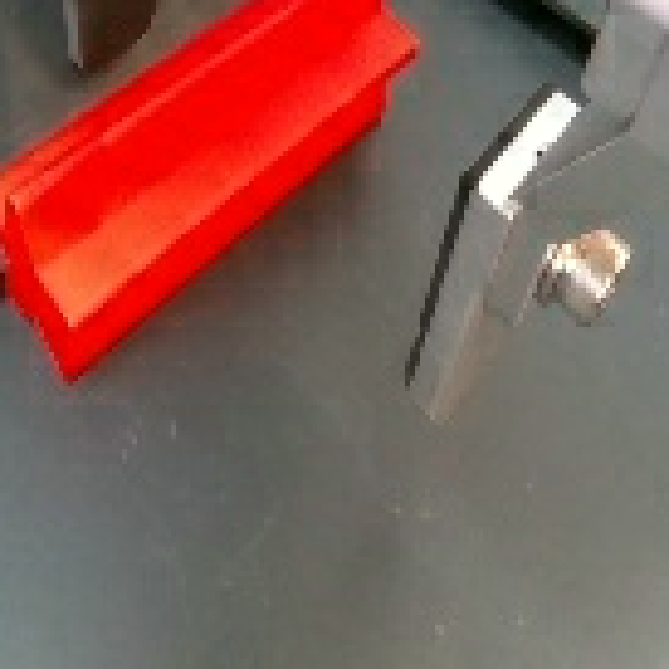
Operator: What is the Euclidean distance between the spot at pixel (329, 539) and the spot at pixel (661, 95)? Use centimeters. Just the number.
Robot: 8.4
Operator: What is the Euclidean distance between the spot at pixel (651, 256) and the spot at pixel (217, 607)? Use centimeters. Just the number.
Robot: 12.6
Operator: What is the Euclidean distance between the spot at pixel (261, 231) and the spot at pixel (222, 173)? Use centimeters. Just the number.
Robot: 2.4
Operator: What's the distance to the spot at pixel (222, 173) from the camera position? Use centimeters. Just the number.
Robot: 15.9
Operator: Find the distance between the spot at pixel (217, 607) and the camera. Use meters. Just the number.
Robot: 0.139
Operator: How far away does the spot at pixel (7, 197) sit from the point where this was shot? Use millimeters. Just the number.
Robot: 145
